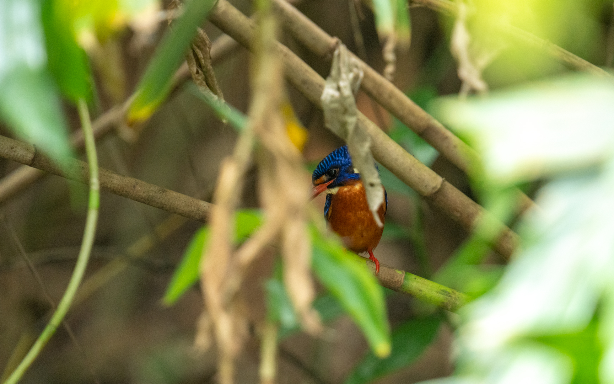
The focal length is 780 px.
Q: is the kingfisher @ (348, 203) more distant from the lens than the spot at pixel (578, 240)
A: Yes.
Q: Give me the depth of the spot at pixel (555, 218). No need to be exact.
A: Around 10 in.
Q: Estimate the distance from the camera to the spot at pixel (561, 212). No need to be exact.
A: Around 10 in.
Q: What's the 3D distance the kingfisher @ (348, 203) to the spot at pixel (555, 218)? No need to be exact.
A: Around 14 in.
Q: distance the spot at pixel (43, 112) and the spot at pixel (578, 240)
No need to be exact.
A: Around 7 in.
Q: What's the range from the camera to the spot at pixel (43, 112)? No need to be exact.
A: Around 10 in.
